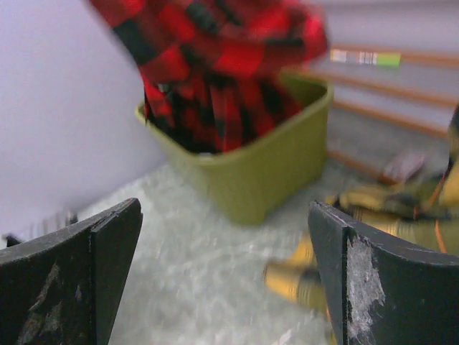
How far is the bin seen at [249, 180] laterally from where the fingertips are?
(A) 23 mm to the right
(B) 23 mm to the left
(A) 23 mm to the right
